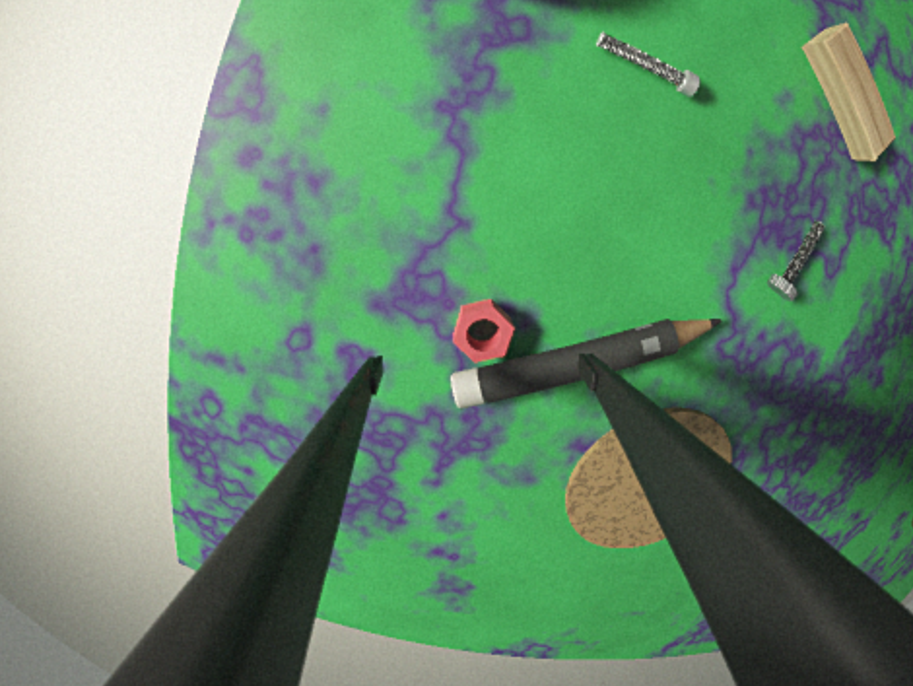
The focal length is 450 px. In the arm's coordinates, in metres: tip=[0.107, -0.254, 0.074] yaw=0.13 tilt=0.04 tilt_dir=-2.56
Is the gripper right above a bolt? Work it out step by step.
Bolt: at (651, 65)
Going straight down, the gripper lands at: (478, 324)
Offset right in the image ≈ 0.061 m
Offset up in the image ≈ 0.098 m
Image right, in the arm's axes = (cos(yaw), sin(yaw)) = (cos(0.13), sin(0.13)) = (0.992, 0.130)
Image up, in the arm's axes = (-sin(yaw), cos(yaw)) = (-0.130, 0.992)
Move = offset right × image right + offset up × image up = 0.061 × (0.992, 0.130) + 0.098 × (-0.130, 0.992) = (0.048, 0.105) m
Target = tip + move = (0.107, -0.254) + (0.048, 0.105) = (0.155, -0.149) m
Length of the move = √(0.048² + 0.105²) = 0.115 m
Lined up (within 0.02 m)? 0.115 ≥ 0.02, so no
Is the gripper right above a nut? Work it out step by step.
Nut: at (490, 344)
Going straight down, the gripper lands at: (478, 324)
Offset right in the image ≈ 0.004 m
Offset up in the image ≈ -0.007 m
Image right, in the arm's axes = (cos(yaw), sin(yaw)) = (cos(0.13), sin(0.13)) = (0.992, 0.130)
Image up, in the arm's axes = (-sin(yaw), cos(yaw)) = (-0.130, 0.992)
Move = offset right × image right + offset up × image up = 0.004 × (0.992, 0.130) + (-0.007) × (-0.130, 0.992) = (0.005, -0.006) m
Target = tip + move = (0.107, -0.254) + (0.005, -0.006) = (0.112, -0.260) m
Length of the move = √(0.005² + (-0.006)²) = 0.008 m
Lined up (within 0.02 m)? 0.008 < 0.02, so yes
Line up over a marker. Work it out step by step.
Marker: at (566, 362)
Going straight down, the gripper lands at: (478, 324)
Offset right in the image ≈ 0.032 m
Offset up in the image ≈ -0.010 m
Image right, in the arm's axes = (cos(yaw), sin(yaw)) = (cos(0.13), sin(0.13)) = (0.992, 0.130)
Image up, in the arm's axes = (-sin(yaw), cos(yaw)) = (-0.130, 0.992)
Move = offset right × image right + offset up × image up = 0.032 × (0.992, 0.130) + (-0.010) × (-0.130, 0.992) = (0.033, -0.006) m
Target = tip + move = (0.107, -0.254) + (0.033, -0.006) = (0.140, -0.260) m
Length of the move = √(0.033² + (-0.006)²) = 0.034 m
Already lined up (within 0.02 m)? 0.034 ≥ 0.02, so no
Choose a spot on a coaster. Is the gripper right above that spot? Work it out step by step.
Coaster: at (616, 494)
Going straight down, the gripper lands at: (478, 324)
Offset right in the image ≈ 0.067 m
Offset up in the image ≈ -0.085 m
Image right, in the arm's axes = (cos(yaw), sin(yaw)) = (cos(0.13), sin(0.13)) = (0.992, 0.130)
Image up, in the arm's axes = (-sin(yaw), cos(yaw)) = (-0.130, 0.992)
Move = offset right × image right + offset up × image up = 0.067 × (0.992, 0.130) + (-0.085) × (-0.130, 0.992) = (0.078, -0.076) m
Target = tip + move = (0.107, -0.254) + (0.078, -0.076) = (0.185, -0.330) m
Length of the move = √(0.078² + (-0.076)²) = 0.109 m
Lined up (within 0.02 m)? 0.109 ≥ 0.02, so no
